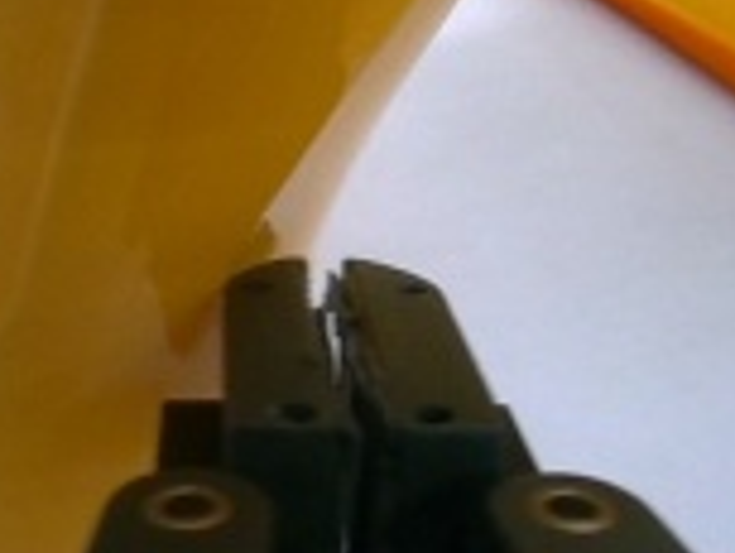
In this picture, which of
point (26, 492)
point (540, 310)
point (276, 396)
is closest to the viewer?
point (276, 396)

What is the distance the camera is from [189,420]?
97mm

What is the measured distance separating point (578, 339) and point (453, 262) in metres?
0.029

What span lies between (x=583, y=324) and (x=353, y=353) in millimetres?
125

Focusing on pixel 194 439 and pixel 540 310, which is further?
pixel 540 310

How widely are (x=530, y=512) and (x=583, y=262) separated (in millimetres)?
158

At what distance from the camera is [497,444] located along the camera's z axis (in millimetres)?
86

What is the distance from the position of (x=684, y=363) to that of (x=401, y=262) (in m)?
0.063

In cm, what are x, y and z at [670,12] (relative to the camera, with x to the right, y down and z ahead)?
(7.8, -6.8, 28.9)

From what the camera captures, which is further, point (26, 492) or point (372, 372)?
point (26, 492)

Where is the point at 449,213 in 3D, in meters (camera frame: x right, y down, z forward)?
(0.016, -0.013, 0.223)

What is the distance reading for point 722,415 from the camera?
217 millimetres

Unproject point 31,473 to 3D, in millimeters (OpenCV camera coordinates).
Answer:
(-42, 24, 125)

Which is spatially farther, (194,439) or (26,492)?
(26,492)

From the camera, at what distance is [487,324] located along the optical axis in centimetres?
20.8

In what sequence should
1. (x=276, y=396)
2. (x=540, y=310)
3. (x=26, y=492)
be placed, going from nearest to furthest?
(x=276, y=396)
(x=26, y=492)
(x=540, y=310)

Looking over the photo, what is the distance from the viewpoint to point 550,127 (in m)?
0.255

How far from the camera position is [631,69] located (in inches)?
11.18

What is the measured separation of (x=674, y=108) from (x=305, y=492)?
22.0cm

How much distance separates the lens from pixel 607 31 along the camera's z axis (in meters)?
0.291

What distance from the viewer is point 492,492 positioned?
0.079m

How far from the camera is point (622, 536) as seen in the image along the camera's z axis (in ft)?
0.243
